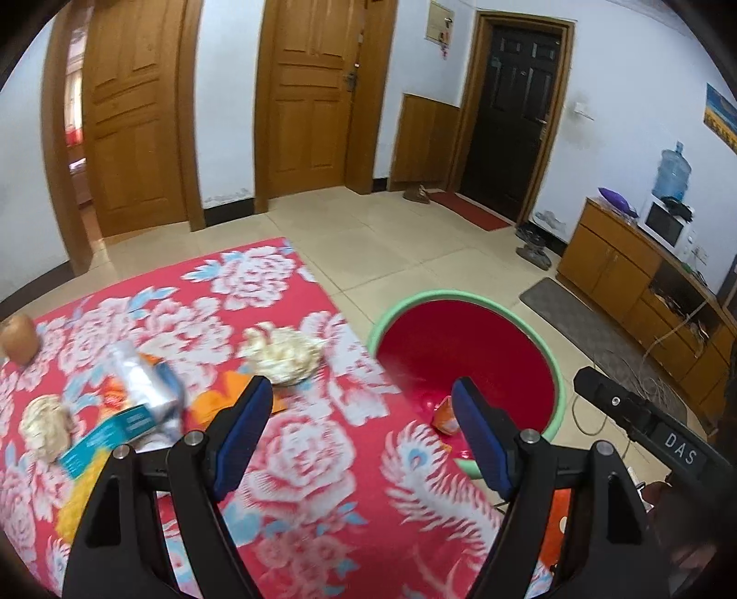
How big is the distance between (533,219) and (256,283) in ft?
7.816

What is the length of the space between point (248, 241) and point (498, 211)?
7.136ft

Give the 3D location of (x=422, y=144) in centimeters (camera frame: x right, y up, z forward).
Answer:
(50.1, 139.8, 216.5)

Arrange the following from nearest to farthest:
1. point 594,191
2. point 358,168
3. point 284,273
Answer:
point 284,273 < point 594,191 < point 358,168

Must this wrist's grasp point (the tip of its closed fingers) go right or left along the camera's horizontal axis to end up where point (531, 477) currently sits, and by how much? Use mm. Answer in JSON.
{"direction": "right", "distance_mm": 43}

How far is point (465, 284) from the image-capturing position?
137.2 centimetres

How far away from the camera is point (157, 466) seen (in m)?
0.055

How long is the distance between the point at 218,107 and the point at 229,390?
1.658 m

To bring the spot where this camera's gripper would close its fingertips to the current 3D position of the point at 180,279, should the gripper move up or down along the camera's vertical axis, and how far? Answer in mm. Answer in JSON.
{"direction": "up", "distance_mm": 68}

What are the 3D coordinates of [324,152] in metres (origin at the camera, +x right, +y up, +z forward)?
(-0.328, 1.208, 2.010)

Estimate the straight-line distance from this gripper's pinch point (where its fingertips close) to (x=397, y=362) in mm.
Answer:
283

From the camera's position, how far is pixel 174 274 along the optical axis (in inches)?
12.92

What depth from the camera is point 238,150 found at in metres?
1.395

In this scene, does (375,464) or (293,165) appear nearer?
(375,464)

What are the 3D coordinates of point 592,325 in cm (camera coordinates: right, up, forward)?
(129.4, -11.8, 123.4)

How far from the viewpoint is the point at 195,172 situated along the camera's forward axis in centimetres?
130.2

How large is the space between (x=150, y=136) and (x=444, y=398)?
201.6cm

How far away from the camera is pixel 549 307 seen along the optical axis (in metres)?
1.308

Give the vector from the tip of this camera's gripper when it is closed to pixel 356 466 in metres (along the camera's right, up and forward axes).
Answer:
(-0.006, -0.084, 0.055)

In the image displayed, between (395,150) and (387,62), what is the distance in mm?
767

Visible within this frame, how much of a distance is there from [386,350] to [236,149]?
162.6 centimetres

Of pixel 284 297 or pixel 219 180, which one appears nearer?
pixel 284 297

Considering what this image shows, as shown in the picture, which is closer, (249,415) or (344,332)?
(249,415)

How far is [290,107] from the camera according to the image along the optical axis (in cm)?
158.4

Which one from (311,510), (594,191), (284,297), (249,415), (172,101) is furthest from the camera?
(594,191)

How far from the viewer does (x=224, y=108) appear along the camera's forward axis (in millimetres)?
1164

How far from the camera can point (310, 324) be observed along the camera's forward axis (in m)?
0.292
